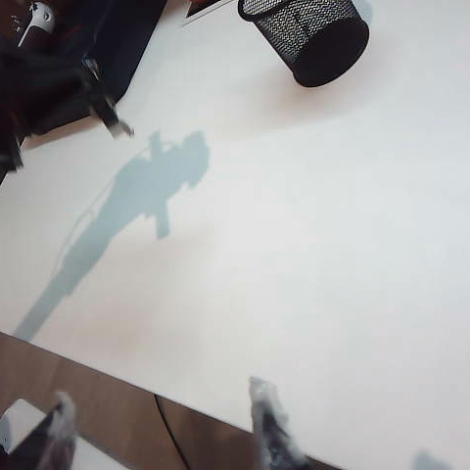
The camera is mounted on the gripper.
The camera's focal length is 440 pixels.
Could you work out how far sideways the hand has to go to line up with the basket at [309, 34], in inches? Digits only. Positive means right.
4

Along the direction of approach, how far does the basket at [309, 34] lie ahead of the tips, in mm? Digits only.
402

